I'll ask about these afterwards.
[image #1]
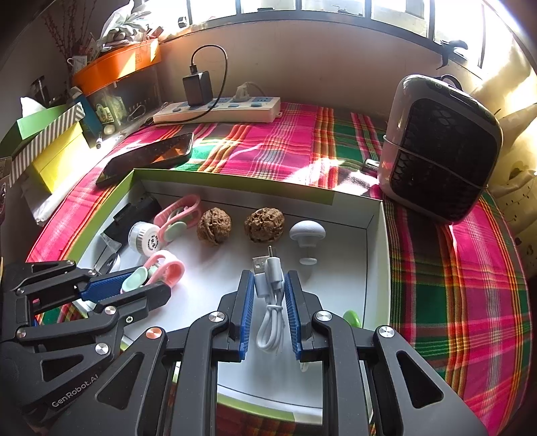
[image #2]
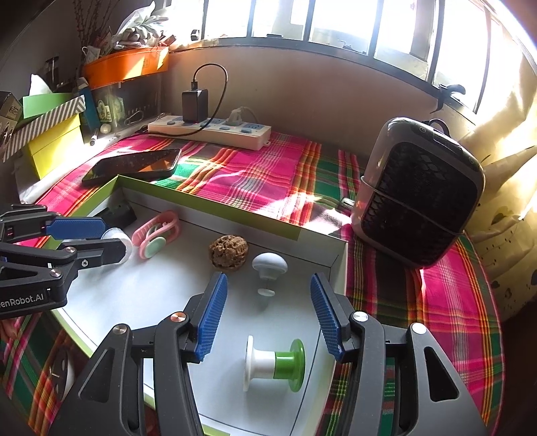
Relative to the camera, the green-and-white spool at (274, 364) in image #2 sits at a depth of 9 cm.
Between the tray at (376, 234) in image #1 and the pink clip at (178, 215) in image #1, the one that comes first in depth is the tray.
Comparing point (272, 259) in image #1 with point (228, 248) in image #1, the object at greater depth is point (228, 248) in image #1.
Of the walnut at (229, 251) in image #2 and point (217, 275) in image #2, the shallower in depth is point (217, 275) in image #2.
